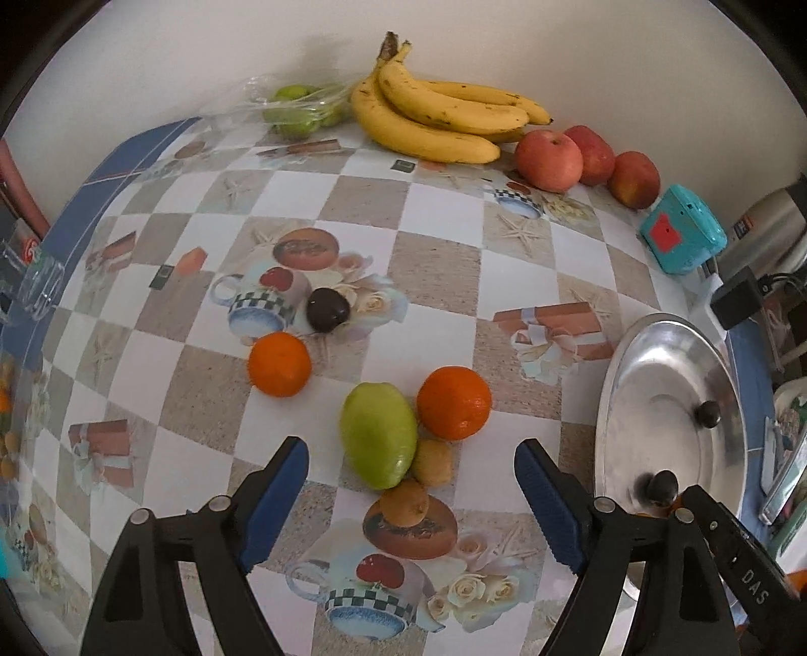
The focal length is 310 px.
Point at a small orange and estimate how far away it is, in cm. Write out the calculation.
Location: (455, 399)
Opposite edges: (433, 434), (475, 372)
Size in the image = √((475 - 433)² + (434 - 372)²) = 75 px
Physical size ≈ 3.8 cm
Depth = focal length × physical size / size in the image = 310 × 3.8 / 75 = 15.7 cm
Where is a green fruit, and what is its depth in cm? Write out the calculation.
Location: (377, 424)
Opposite edges: (378, 383), (378, 489)
Size in the image = 489 - 383 = 106 px
Physical size ≈ 5.2 cm
Depth = focal length × physical size / size in the image = 310 × 5.2 / 106 = 15.2 cm
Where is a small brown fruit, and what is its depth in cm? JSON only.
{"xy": [404, 504], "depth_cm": 14.0}
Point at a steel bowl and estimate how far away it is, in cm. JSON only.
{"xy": [665, 367], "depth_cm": 20.4}
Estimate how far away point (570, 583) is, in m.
0.142
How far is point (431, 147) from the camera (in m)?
0.248
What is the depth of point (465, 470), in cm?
16.8
